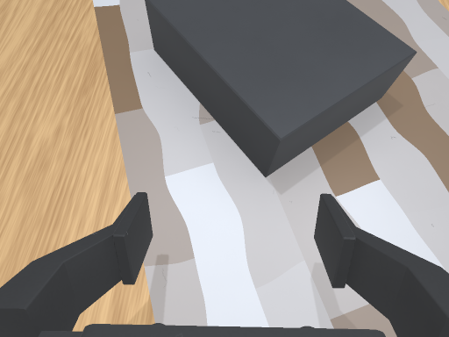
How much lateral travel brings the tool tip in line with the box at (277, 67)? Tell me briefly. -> Something like 25 mm right.
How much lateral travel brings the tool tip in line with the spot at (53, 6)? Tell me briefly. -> Something like 156 mm left.
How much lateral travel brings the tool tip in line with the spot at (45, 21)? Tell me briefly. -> Something like 156 mm left.
